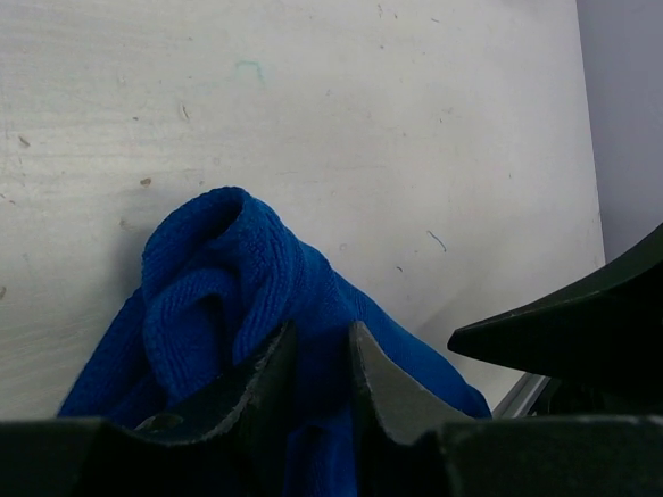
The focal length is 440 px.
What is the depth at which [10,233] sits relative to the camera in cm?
11.6

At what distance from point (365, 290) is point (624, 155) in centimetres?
57.6

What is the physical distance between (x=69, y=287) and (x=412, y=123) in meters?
0.20

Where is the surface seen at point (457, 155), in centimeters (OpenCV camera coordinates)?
(8.5, -6.3, 29.7)

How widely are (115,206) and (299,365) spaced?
0.07 metres

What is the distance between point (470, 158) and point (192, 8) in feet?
0.69

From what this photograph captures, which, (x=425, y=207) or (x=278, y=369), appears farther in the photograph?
(x=425, y=207)

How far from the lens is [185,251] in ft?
0.43

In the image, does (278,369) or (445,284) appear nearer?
(278,369)

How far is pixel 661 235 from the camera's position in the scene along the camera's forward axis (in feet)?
0.59

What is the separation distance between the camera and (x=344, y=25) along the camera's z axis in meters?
0.22

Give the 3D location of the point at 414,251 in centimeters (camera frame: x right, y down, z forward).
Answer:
(4.7, 0.2, 25.2)

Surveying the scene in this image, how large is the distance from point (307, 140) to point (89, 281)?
0.349 feet

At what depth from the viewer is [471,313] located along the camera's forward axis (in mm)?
298

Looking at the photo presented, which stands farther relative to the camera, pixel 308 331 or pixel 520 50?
pixel 520 50

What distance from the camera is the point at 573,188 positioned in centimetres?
49.9

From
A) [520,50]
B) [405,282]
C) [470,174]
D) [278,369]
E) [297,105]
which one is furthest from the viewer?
[520,50]

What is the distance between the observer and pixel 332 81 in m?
0.21

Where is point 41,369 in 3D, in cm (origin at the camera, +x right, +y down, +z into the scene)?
(-7.7, 3.2, 11.9)

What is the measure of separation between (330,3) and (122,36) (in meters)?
0.11

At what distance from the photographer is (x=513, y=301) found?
354mm

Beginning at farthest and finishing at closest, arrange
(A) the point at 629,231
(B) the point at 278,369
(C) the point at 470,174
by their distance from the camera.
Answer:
(A) the point at 629,231 > (C) the point at 470,174 > (B) the point at 278,369

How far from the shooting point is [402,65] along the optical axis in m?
0.25
